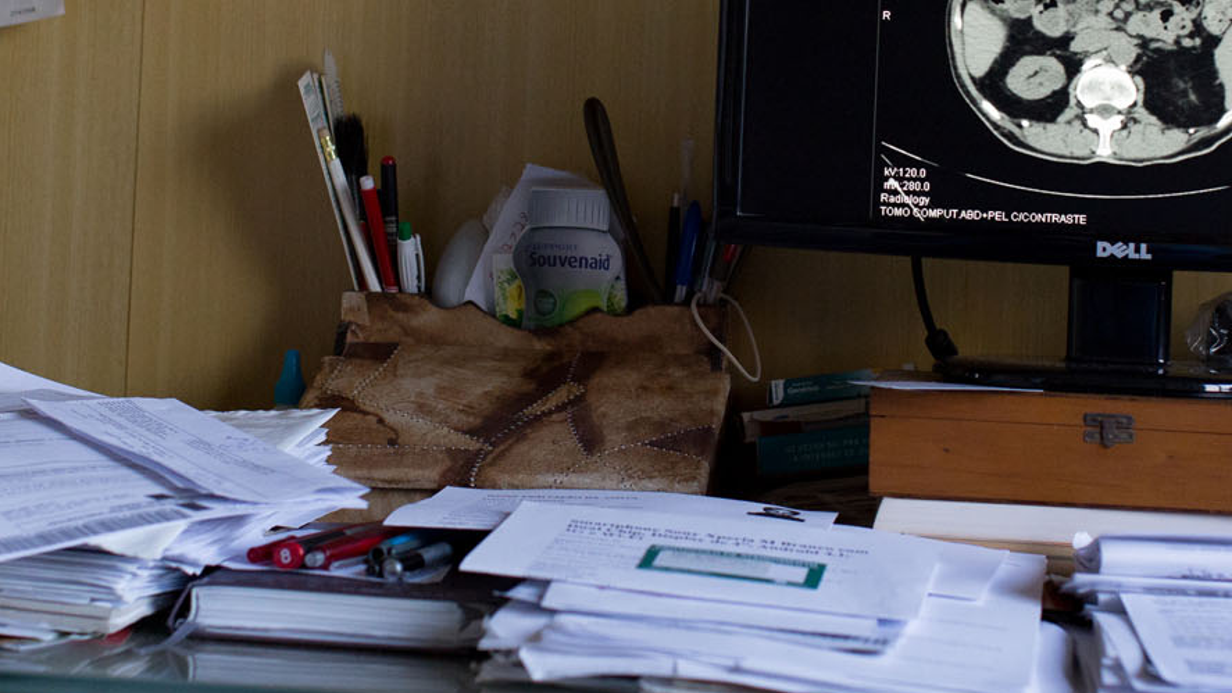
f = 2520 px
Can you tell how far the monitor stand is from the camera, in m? 1.57 m
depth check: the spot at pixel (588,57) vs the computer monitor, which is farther the spot at pixel (588,57)
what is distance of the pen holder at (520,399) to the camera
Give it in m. 1.64 m
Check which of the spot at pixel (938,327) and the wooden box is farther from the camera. the spot at pixel (938,327)
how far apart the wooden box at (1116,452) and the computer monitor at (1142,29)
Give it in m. 0.26 m
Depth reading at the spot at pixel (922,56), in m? 1.56 m
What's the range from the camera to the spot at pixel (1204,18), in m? 1.55 m
